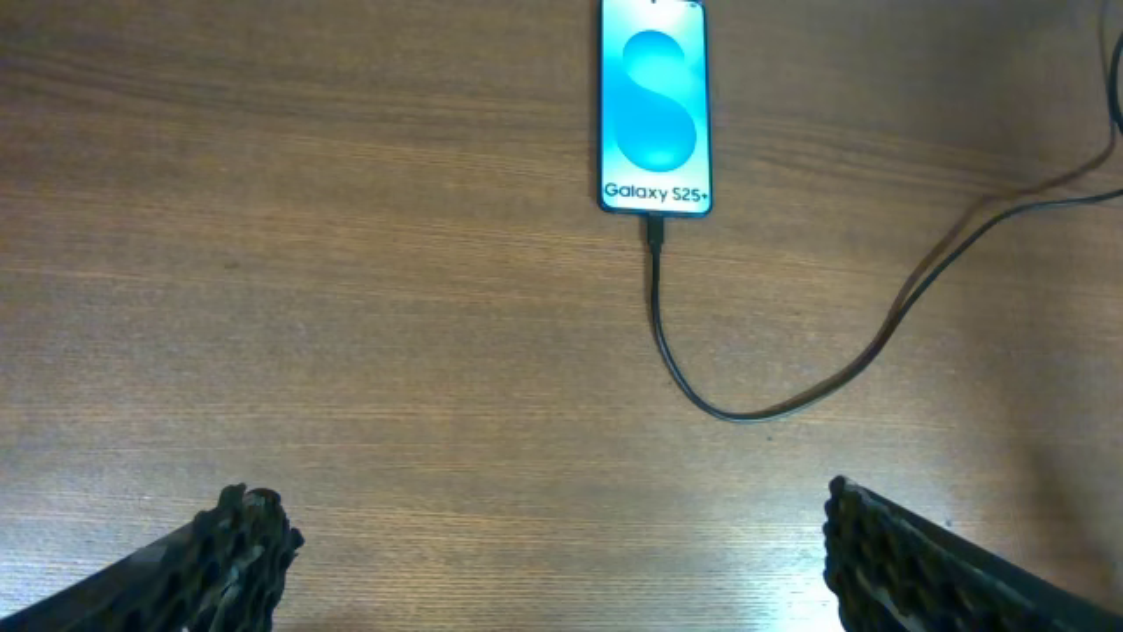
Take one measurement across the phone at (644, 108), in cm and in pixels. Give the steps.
Real size ≈ 7.3 cm
Edge pixels: (600, 108), (708, 108)
Size in pixels = 708 - 600 = 108 px
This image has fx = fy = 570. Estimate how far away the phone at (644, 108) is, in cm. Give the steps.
Distance = focal length × real size / size in pixels = 570 × 7.3 / 108 = 38.5 cm
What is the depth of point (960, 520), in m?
0.374
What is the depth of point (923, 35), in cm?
43.5
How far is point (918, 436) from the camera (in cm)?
37.9
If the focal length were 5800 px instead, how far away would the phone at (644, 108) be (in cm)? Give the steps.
Distance = focal length × real size / size in pixels = 5800 × 7.3 / 108 = 392.0 cm
